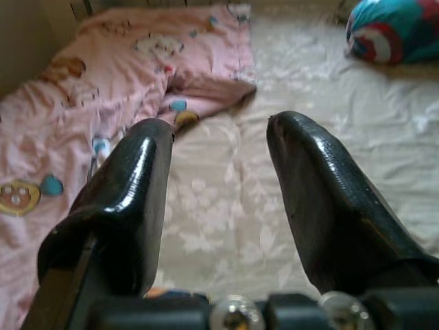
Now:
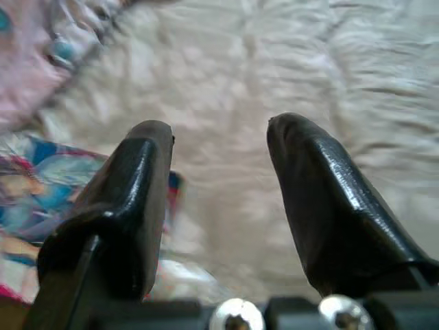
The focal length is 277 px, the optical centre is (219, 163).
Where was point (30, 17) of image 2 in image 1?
[77, 181]
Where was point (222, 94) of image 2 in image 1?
[226, 216]
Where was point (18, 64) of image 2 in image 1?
hidden
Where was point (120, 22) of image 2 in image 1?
hidden
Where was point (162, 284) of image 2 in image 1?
out of view
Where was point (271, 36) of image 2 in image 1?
[254, 159]
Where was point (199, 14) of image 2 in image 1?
[197, 150]
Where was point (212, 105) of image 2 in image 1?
[219, 227]
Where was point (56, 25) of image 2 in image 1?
hidden
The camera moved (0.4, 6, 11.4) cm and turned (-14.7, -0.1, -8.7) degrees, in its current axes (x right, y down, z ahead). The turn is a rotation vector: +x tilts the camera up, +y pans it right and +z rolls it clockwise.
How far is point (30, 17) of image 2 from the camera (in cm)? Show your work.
Same point in image 1: (77, 181)
Lens distortion: small
Without the rotation = (77, 181) rotated by (14.7, 0.1, 8.7) degrees = (78, 87)
Shift in y = 87 − 17 = 70 px
Pixels from centre = 87 − 163 = -76 px
Depth = (focal length × move down − pixels from centre × move ahead) ÷ shift = (277 × 6 − (-76) × 11.4) ÷ 70 = (1662 − (-866.4)) ÷ 70 = 2528.4 ÷ 70 = 36.1 cm
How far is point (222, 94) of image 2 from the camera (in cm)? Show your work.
Same point in image 1: (226, 216)
Lens distortion: small
Without the rotation = (226, 216) rotated by (14.7, 0.1, 8.7) degrees = (224, 145)
Shift in y = 145 − 94 = 51 px
Pixels from centre = 145 − 163 = -18 px
Depth = (focal length × move down − pixels from centre × move ahead) ÷ shift = (277 × 6 − (-18) × 11.4) ÷ 51 = (1662 − (-205.2)) ÷ 51 = 1867.2 ÷ 51 = 36.6 cm
